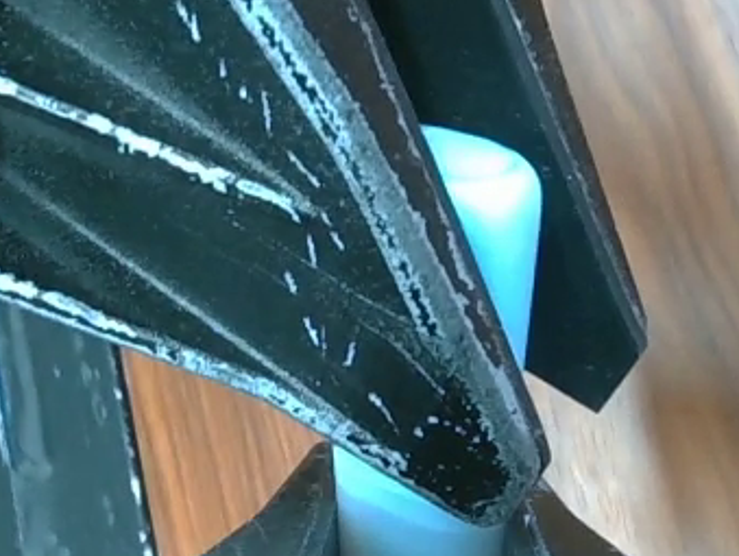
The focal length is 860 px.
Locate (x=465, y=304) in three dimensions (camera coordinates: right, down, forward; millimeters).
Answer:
(9, 2, 76)

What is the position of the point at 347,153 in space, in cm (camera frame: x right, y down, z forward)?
(-0.2, -1.0, 7.2)

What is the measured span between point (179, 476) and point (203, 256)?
245mm

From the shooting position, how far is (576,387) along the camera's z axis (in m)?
0.10

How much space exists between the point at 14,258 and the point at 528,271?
0.06m

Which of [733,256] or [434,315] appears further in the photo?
[733,256]

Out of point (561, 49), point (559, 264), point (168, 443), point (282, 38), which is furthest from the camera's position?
point (168, 443)

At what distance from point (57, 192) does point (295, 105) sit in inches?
1.45

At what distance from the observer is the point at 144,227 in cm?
9.0

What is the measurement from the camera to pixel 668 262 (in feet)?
0.78

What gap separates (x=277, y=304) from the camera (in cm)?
8.5

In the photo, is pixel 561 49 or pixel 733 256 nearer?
pixel 733 256

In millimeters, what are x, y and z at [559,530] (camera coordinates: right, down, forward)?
(22, 30, 98)

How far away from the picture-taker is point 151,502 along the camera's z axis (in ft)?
1.05

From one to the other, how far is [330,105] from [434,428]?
0.03m

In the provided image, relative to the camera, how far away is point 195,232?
0.09 meters

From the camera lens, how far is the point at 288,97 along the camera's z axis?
0.238 ft

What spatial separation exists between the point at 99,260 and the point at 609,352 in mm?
58

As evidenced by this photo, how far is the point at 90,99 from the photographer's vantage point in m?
0.08

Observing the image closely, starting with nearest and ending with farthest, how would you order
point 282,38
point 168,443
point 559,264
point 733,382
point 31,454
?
1. point 282,38
2. point 559,264
3. point 733,382
4. point 168,443
5. point 31,454

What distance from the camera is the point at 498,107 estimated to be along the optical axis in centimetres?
9.3

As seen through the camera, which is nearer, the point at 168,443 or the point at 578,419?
the point at 578,419
